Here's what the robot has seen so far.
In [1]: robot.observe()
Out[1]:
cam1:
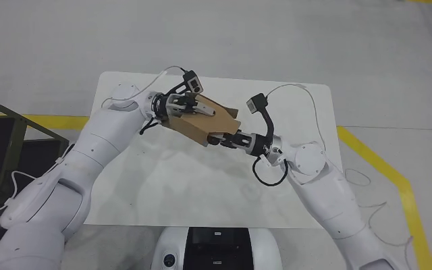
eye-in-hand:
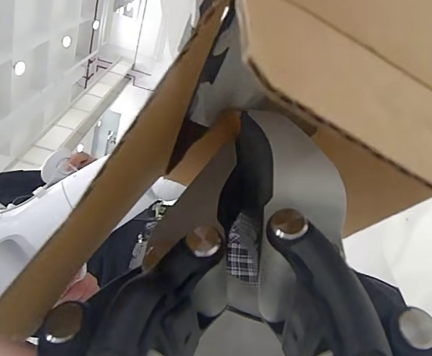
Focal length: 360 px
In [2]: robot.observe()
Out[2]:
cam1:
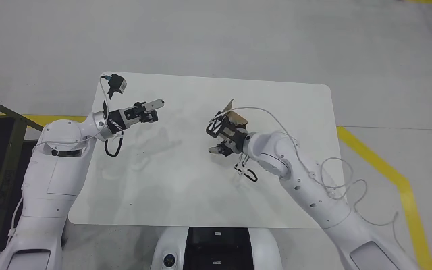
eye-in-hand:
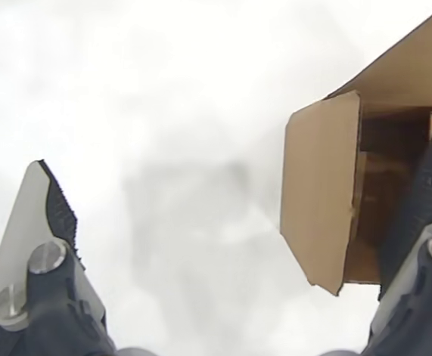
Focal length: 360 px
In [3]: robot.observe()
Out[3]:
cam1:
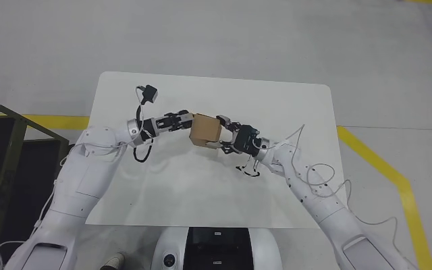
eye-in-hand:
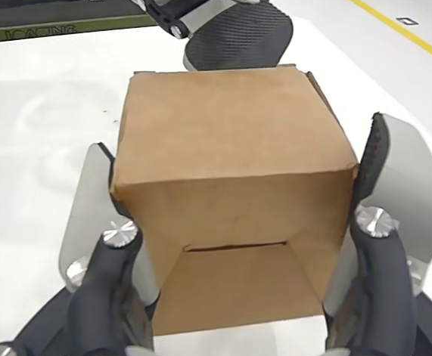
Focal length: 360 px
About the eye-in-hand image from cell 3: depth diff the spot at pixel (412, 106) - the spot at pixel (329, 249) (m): 1.61
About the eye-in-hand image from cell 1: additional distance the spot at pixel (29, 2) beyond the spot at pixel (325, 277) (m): 5.22
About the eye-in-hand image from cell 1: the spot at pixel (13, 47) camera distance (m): 5.34
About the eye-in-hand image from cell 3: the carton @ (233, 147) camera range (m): 0.11
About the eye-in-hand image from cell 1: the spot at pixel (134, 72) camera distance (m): 6.99
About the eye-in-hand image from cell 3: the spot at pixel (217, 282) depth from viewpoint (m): 0.12
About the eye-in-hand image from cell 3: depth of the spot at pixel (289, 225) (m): 0.11
